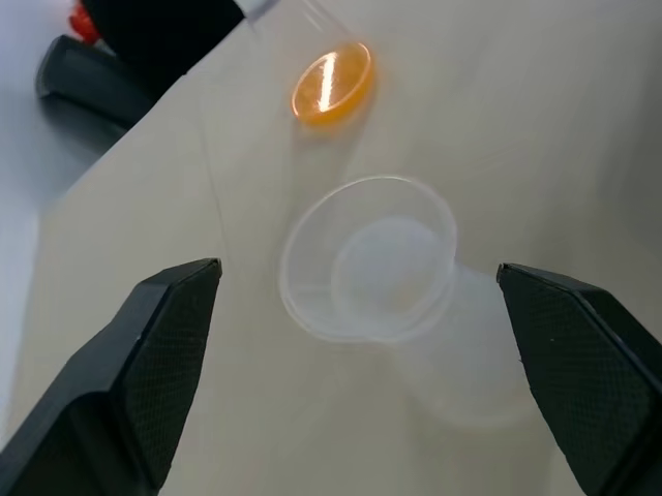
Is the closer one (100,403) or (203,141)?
(100,403)

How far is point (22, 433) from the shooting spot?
0.053 metres

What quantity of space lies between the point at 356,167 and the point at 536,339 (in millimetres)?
258

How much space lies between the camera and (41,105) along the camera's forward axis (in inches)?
33.50

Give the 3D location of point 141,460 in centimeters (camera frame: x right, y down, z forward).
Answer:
(-3.0, 3.3, 6.3)

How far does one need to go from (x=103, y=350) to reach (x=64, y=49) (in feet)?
3.496

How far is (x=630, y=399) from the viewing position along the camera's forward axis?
0.061 metres

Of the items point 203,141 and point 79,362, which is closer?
point 79,362

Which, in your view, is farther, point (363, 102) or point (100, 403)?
point (363, 102)

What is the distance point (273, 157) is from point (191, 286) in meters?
0.336

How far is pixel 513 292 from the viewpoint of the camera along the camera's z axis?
9.7 centimetres

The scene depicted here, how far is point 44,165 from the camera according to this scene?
0.814 metres

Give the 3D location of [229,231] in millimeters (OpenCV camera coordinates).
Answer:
(-98, -17, 392)

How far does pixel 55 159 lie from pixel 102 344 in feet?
3.141

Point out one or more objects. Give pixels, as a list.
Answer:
- small clear plastic funnel (369, 256)

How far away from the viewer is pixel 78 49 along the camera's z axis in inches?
34.34

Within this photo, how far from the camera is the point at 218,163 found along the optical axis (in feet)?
1.523

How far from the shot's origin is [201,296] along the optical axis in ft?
0.286
